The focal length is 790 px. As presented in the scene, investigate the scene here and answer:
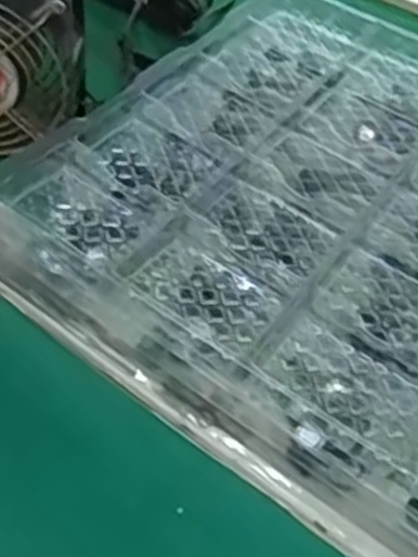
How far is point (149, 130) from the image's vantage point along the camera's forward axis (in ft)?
1.442

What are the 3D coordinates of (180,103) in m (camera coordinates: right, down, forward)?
(-0.017, -0.104, 0.462)

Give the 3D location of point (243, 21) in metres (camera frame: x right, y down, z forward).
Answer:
(0.023, -0.171, 0.515)

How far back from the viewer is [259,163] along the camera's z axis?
0.441 meters

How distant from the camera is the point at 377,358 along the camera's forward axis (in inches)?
14.24

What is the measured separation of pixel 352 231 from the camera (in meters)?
0.416

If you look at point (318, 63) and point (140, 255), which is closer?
point (140, 255)

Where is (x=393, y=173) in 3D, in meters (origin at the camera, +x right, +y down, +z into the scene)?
(0.105, -0.060, 0.457)

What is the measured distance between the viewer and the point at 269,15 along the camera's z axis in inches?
20.82

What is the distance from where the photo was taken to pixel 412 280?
1.308 feet

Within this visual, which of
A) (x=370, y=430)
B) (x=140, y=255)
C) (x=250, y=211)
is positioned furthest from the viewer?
(x=250, y=211)

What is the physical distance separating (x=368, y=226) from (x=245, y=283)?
0.084 metres

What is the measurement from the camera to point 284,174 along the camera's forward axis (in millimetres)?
439

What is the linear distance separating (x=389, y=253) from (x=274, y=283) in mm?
68

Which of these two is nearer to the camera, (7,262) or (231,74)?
(7,262)

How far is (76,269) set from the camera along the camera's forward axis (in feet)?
1.170

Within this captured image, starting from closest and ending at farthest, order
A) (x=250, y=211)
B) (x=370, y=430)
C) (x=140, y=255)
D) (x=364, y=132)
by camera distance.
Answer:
(x=370, y=430), (x=140, y=255), (x=250, y=211), (x=364, y=132)

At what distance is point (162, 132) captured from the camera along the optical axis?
0.443 metres

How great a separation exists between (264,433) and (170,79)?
0.222 meters

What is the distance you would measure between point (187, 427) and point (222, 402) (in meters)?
0.019

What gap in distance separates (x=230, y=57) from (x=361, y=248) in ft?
0.546

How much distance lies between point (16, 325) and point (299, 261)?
143 mm

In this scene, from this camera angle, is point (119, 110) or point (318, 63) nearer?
point (119, 110)
